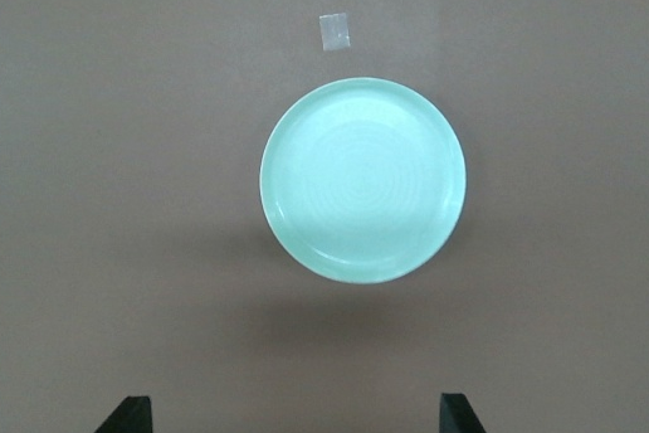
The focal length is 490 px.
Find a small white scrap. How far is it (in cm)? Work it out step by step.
Position in the image: (332, 23)
Opposite edges: (332, 14), (337, 50)
Size in the image = sqrt((337 - 332)^2 + (50 - 14)^2) = 36 px
Real size ≈ 3.1 cm
Depth = focal length * real size / size in the image = 490 * 3.1 / 36 = 42.2 cm
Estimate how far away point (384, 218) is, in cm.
45.5
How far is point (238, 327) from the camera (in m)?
0.480
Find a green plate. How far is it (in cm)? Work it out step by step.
Position in the image: (364, 176)
Opposite edges: (260, 180), (464, 180)
Size in the image = 464 - 260 = 204 px
Real size ≈ 18.5 cm
Depth = focal length * real size / size in the image = 490 * 18.5 / 204 = 44.4 cm
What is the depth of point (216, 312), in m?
0.478
